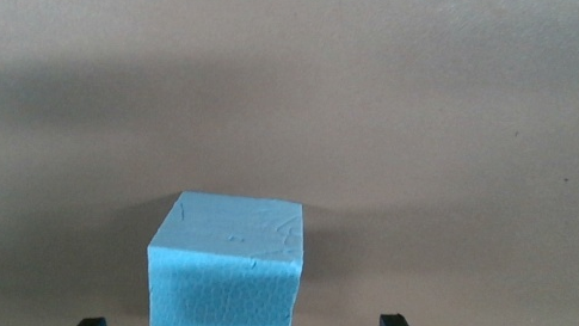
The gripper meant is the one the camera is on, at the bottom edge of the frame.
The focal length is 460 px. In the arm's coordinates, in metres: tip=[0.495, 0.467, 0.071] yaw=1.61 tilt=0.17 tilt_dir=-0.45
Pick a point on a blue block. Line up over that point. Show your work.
Blue block: at (226, 256)
Where the gripper would land: (247, 310)
Offset right in the picture ≈ -0.008 m
Offset up in the picture ≈ 0.021 m
Picture right, in the arm's axes = (cos(yaw), sin(yaw)) = (cos(1.61), sin(1.61)) = (-0.039, 0.999)
Picture up, in the arm's axes = (-sin(yaw), cos(yaw)) = (-0.999, -0.039)
Move = offset right × picture right + offset up × picture up = -0.008 × (-0.039, 0.999) + 0.021 × (-0.999, -0.039) = (-0.021, -0.009) m
Target = tip + move = (0.495, 0.467) + (-0.021, -0.009) = (0.474, 0.458) m
Distance to move = √((-0.021)² + (-0.009)²) = 0.023 m
Lined up already (within 0.02 m)? 0.023 ≥ 0.02, so no
